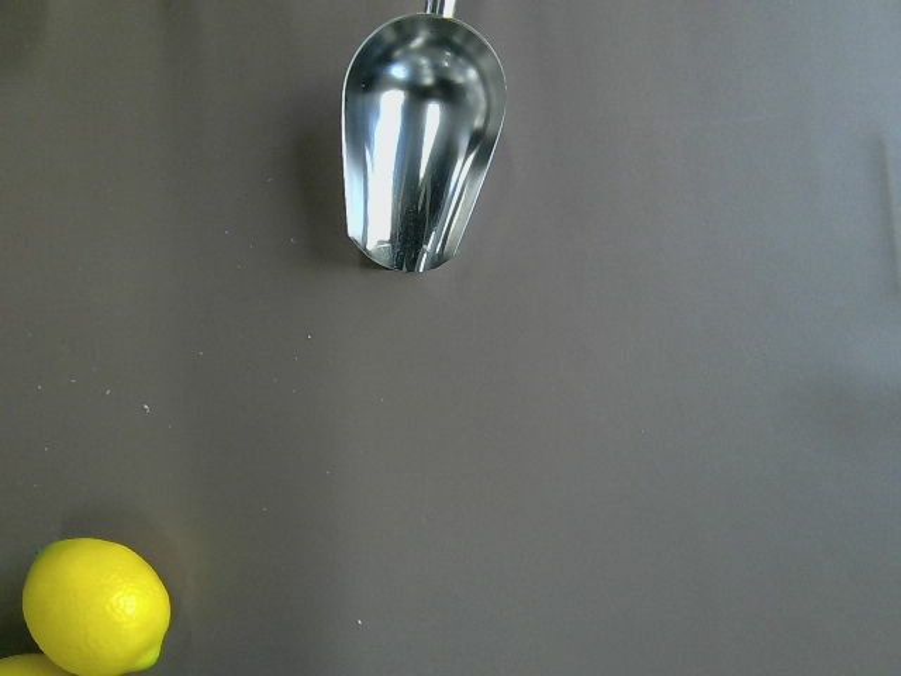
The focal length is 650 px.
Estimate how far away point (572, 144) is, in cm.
41.7
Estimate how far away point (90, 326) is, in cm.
41.9
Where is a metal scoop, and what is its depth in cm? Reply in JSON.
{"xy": [424, 83], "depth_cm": 39.9}
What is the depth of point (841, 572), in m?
0.399
